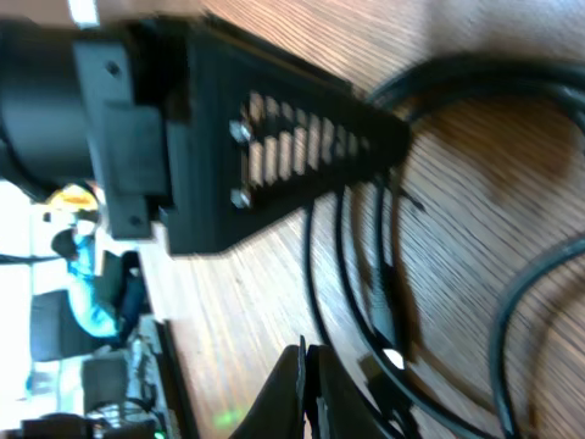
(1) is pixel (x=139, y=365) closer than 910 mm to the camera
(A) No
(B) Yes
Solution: B
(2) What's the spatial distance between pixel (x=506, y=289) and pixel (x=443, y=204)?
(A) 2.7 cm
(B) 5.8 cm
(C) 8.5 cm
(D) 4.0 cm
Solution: D
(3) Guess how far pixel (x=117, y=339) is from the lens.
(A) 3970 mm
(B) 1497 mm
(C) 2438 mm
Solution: C
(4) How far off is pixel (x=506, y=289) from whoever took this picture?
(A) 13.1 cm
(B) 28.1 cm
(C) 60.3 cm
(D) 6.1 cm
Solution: A
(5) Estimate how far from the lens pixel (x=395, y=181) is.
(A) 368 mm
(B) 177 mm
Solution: B
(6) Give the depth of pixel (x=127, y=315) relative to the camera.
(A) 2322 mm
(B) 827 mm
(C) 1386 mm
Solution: A
